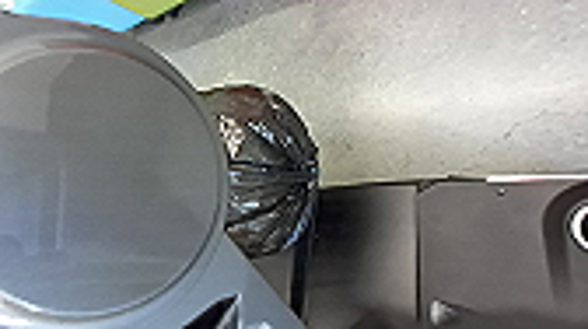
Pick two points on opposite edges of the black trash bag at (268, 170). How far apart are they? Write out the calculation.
Real span ≈ 24.0 cm
Opposite edges: (252, 88), (284, 246)
Span in the image = √((284 - 252)² + (246 - 88)²) = 161 px
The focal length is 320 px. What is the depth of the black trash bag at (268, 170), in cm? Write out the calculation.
Depth = focal length · real span / span in the image = 320 · 24.0 / 161 = 47.7 cm
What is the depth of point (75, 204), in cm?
20.0
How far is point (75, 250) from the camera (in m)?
0.198
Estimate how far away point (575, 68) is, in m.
0.535
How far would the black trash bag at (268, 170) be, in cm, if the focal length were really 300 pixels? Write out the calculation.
Depth = focal length · real span / span in the image = 300 · 24.0 / 161 = 44.7 cm
